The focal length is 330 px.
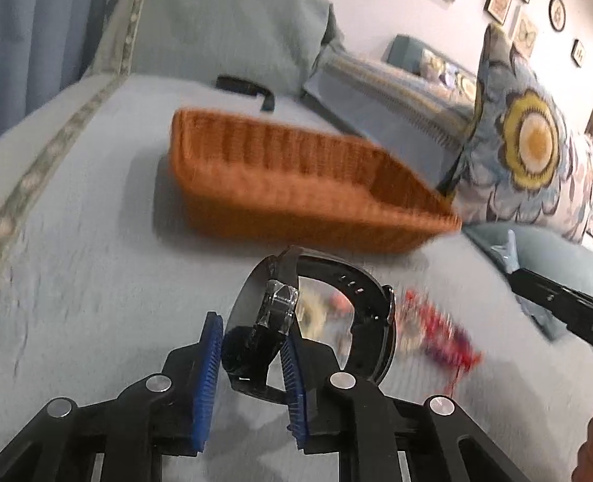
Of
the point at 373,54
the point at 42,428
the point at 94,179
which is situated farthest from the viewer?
the point at 373,54

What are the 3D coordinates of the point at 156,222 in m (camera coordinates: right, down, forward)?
(-0.118, -0.015, 0.260)

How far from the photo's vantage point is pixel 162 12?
81.9cm

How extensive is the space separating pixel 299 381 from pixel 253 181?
0.967 ft

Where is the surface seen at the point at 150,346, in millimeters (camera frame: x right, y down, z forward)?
(-83, 62, 169)

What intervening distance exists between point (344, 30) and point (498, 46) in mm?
993

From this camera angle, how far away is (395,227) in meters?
0.272

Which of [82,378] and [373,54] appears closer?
[82,378]

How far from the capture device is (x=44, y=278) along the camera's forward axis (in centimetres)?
17.3

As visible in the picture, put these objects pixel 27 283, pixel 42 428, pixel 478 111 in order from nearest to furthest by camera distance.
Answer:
pixel 42 428, pixel 27 283, pixel 478 111

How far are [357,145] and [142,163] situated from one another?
0.277 m

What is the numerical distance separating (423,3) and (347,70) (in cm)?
81.6

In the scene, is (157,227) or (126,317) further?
(157,227)

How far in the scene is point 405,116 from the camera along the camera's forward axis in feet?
2.279

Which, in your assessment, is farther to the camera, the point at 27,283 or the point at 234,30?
the point at 234,30

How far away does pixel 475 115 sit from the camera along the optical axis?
0.506 metres

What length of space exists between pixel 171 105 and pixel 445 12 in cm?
152.5

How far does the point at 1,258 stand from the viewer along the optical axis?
0.167m

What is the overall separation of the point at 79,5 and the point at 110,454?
1.153m

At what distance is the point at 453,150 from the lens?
0.574m

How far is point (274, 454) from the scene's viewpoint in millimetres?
143

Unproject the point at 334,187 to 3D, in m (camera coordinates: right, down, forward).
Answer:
(0.049, -0.068, 0.412)

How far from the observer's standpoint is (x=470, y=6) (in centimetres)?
125.4
